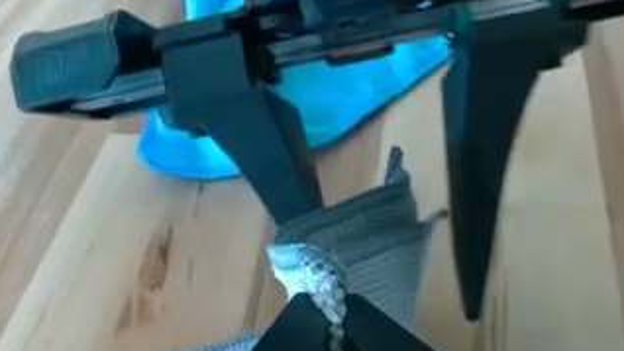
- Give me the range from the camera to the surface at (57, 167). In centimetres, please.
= 29.4
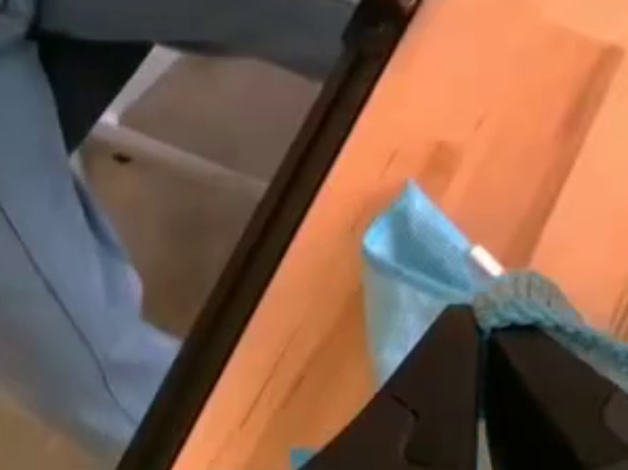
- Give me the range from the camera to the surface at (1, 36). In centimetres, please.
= 54.9
